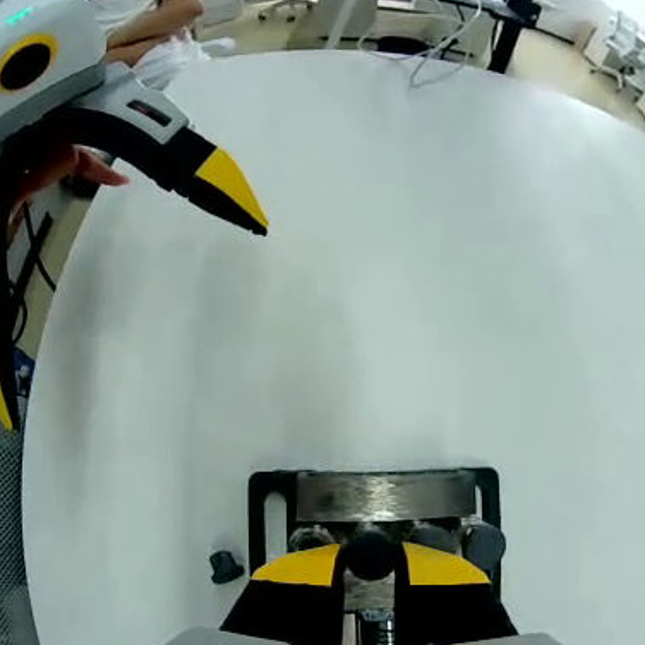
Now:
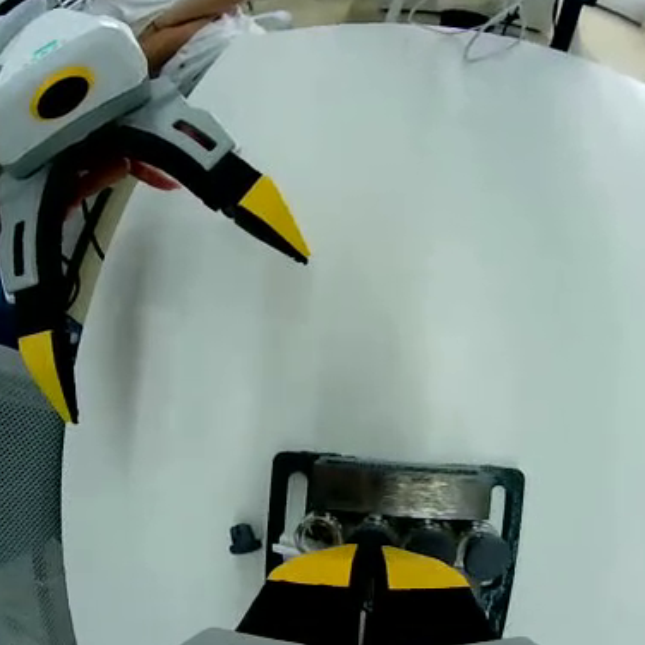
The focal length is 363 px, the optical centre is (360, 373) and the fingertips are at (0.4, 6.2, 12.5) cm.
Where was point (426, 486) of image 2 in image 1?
[411, 488]
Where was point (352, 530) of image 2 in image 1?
[346, 539]
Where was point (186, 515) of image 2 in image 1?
[159, 546]
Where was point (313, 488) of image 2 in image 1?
[296, 503]
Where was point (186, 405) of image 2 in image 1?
[149, 430]
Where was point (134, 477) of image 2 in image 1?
[99, 508]
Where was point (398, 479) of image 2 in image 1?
[383, 483]
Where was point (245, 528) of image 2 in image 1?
[225, 556]
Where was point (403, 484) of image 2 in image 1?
[389, 488]
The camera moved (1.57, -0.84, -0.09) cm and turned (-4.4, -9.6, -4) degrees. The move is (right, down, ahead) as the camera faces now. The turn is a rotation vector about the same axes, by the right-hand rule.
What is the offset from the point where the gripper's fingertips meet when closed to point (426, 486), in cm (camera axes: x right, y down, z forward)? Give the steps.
Match in image 1: (411, 488)
Lens distortion: small
Corrected for the turn = (411, 488) rotated by (4.4, 9.6, 4) degrees = (466, 467)
Parallax in x = 466 − 426 = 40 px
Pixels from centre = 466 − 360 = 106 px
Depth = (focal length × move right − pixels from centre × move ahead) / parallax = (363 × 1.57 − 106 × (-0.09)) / 40 = (569.91 − (-9.54)) / 40 = 579.45 / 40 = 14.5 cm
Right of the camera ≈ 2.8 cm
Down from the camera ≈ 4.7 cm
From the fingertips = (right, down, depth) − fingertips = (2.8, 4.7, 14.5) − (0.4, 6.2, 12.5) = (2.4, -1.5, 2.0) cm
Between the fingers? no
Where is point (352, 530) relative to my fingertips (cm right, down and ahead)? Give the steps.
Match in image 1: (346, 539)
Lens distortion: small
Corrected for the turn = (346, 539) rotated by (4.4, 9.6, 4) degrees = (396, 508)
Parallax in x = 396 − 352 = 44 px
Pixels from centre = 396 − 360 = 36 px
Depth = (focal length × move right − pixels from centre × move ahead) / parallax = (363 × 1.57 − 36 × (-0.09)) / 44 = (569.91 − (-3.24)) / 44 = 573.15 / 44 = 13.0 cm
Right of the camera ≈ -0.3 cm
Down from the camera ≈ 6.0 cm
From the fingertips = (right, down, depth) − fingertips = (-0.3, 6.0, 13.0) − (0.4, 6.2, 12.5) = (-0.7, -0.2, 0.5) cm
Between the fingers? yes
